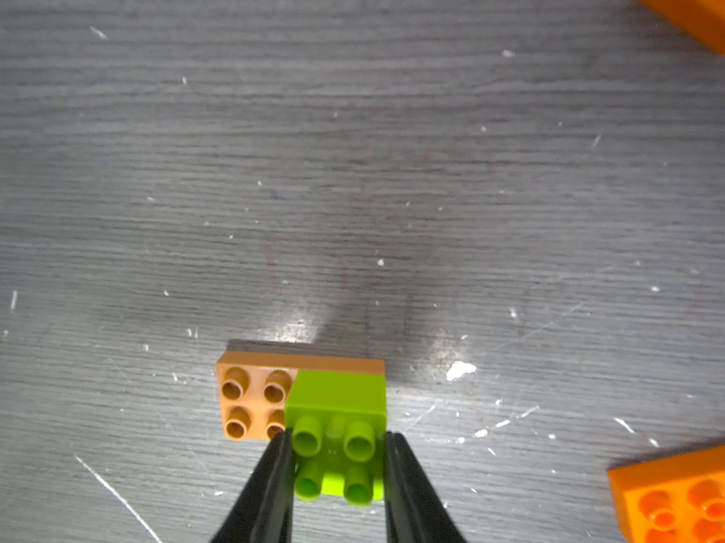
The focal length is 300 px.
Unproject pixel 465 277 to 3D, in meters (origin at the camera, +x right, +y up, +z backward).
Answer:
(0.035, -0.002, -0.107)

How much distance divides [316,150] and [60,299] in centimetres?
12.1

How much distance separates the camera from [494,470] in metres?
0.126

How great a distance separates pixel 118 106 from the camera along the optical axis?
0.100 metres

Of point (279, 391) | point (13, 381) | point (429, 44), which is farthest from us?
point (13, 381)

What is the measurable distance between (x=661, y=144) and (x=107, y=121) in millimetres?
176

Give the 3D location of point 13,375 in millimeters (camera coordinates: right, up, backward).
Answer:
(-160, -44, -131)

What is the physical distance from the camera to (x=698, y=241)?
0.326 feet

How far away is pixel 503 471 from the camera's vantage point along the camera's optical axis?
0.412ft

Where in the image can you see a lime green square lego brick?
[335,399]

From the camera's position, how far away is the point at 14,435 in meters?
0.140

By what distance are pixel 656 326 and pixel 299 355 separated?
12.4 cm

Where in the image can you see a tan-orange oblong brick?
(250, 395)

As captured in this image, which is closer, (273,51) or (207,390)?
(273,51)

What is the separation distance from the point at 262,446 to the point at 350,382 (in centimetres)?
5.9

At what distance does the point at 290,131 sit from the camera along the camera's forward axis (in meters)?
0.099

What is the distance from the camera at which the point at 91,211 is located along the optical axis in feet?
0.360

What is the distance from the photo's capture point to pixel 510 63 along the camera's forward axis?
90 mm

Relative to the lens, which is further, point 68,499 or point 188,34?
point 68,499
